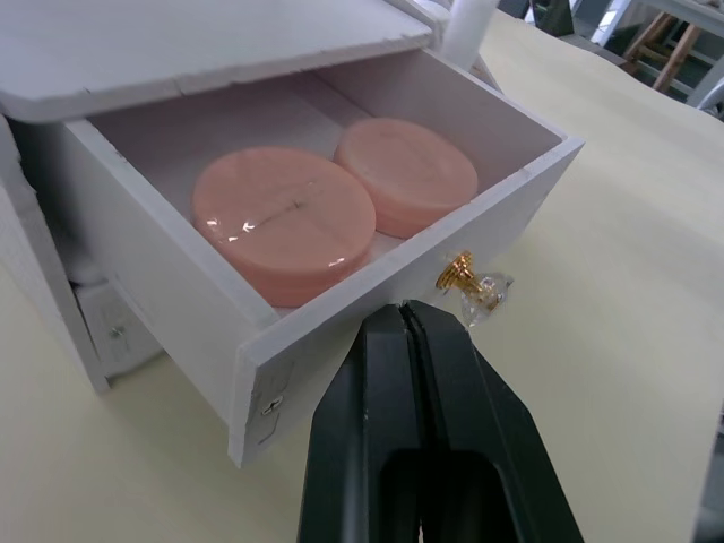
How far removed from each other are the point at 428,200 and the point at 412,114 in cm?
7.1

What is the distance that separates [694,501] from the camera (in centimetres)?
19.9

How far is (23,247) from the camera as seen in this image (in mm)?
112

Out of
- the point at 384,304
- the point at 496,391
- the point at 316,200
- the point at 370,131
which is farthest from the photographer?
the point at 370,131

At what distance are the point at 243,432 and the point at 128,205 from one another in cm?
4.9

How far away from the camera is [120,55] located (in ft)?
0.37

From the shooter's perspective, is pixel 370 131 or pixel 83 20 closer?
pixel 83 20

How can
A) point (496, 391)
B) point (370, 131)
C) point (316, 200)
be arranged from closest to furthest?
point (496, 391)
point (316, 200)
point (370, 131)

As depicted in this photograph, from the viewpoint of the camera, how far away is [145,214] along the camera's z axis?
82 mm

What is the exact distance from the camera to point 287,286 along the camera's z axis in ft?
0.35

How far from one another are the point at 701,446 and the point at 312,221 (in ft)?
0.76

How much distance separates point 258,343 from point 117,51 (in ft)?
0.30

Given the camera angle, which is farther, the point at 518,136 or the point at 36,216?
the point at 518,136

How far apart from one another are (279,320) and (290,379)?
0.049 ft

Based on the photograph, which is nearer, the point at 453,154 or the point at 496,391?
the point at 496,391

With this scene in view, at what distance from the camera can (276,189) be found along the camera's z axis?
0.393 feet

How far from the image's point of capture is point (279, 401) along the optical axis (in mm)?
86

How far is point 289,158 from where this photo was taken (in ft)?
0.42

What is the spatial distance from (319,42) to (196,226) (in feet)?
0.25

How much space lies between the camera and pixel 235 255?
0.10 meters

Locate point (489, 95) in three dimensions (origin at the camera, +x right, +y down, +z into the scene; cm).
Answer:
(4.5, -6.2, 15.9)

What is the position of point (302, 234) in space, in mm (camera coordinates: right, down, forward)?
(-15, -9, 112)

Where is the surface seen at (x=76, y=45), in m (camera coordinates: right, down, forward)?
(-0.072, -0.056, 0.111)
